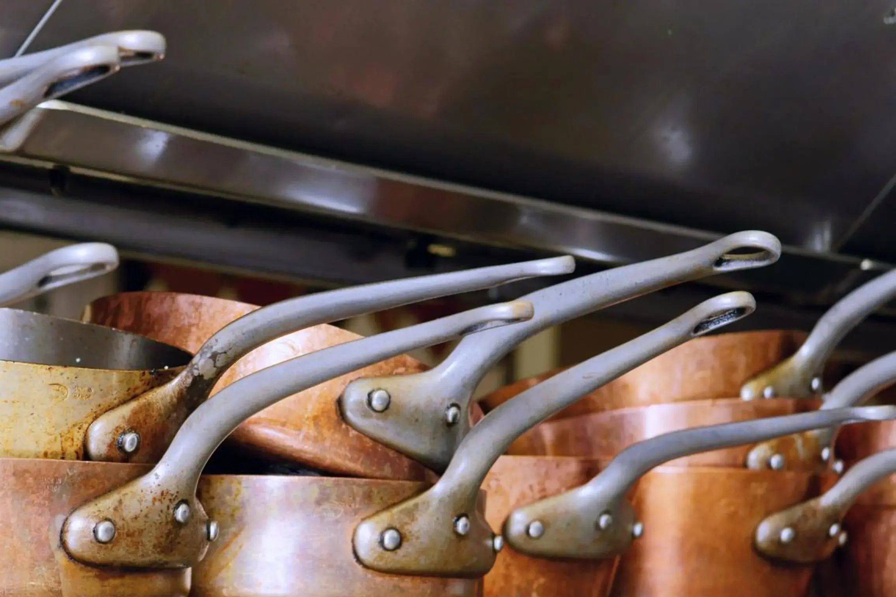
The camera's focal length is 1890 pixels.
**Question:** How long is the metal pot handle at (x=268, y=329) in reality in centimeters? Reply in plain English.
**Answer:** Judging from the image, the metal pot handle at (x=268, y=329) is about 21.6 cm long.

